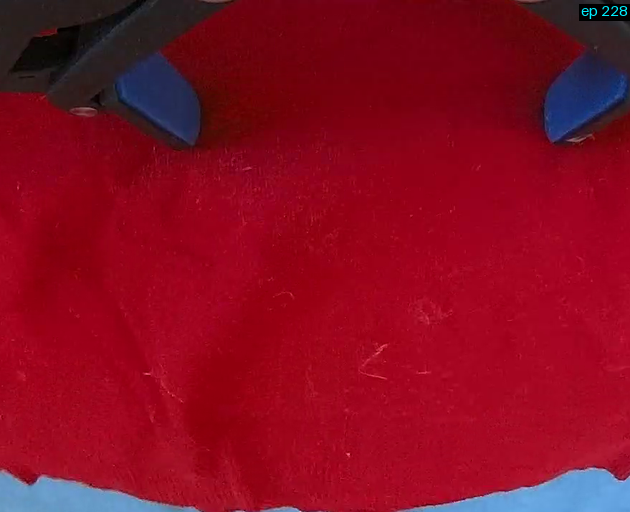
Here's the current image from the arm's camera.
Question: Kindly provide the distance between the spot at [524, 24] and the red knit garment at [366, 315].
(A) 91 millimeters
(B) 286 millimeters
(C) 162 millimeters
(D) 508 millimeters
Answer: (A) 91 millimeters

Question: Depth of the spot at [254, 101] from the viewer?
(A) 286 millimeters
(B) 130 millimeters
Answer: (B) 130 millimeters

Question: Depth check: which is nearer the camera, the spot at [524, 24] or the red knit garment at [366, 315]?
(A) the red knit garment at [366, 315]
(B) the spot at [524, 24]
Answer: (B) the spot at [524, 24]

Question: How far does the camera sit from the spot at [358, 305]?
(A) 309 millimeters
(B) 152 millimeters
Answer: (B) 152 millimeters

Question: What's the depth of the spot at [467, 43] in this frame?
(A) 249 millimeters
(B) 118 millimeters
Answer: (B) 118 millimeters

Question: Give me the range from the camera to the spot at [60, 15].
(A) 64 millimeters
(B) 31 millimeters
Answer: (A) 64 millimeters

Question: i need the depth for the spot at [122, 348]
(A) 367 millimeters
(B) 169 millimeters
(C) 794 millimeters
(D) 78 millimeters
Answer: (B) 169 millimeters

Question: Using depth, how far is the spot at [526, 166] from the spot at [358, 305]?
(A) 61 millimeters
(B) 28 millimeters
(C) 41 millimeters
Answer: (A) 61 millimeters

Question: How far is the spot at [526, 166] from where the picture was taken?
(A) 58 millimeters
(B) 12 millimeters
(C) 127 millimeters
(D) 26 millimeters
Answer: (C) 127 millimeters

